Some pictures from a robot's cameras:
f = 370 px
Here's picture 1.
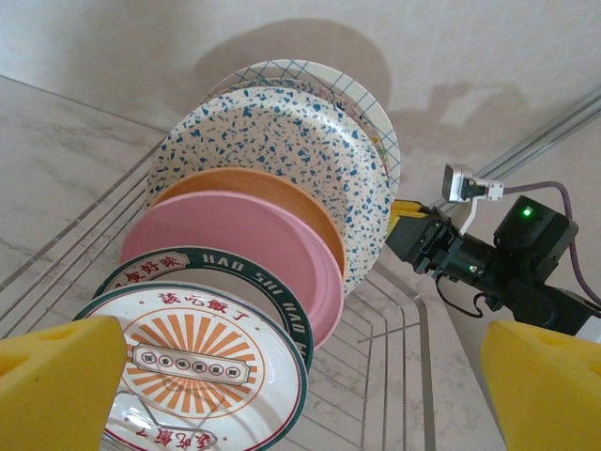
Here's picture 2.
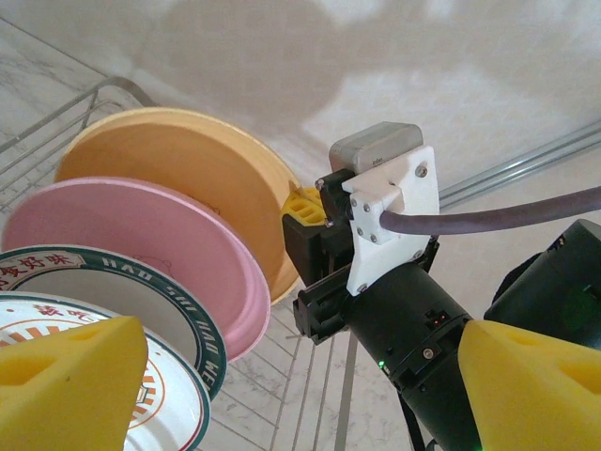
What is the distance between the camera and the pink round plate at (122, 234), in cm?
roughly 26.2 centimeters
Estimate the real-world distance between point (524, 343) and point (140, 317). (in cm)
roughly 22.2 centimeters
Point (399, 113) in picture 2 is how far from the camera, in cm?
roughly 57.4 centimeters
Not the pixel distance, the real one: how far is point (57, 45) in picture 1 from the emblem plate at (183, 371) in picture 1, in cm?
roughly 38.7 centimeters
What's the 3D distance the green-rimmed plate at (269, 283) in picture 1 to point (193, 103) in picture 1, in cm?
roughly 34.0 centimeters
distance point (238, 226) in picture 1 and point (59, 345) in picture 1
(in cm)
roughly 22.1 centimeters
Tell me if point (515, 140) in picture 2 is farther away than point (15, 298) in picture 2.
yes
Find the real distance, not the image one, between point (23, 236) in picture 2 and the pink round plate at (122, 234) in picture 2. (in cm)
roughly 6.2 centimeters
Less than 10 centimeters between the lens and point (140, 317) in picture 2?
no
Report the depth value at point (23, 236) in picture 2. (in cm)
roughly 24.6 centimeters
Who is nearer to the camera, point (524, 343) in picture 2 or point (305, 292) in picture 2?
point (524, 343) in picture 2
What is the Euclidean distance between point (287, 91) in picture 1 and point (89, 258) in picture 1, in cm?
roughly 26.1 centimeters
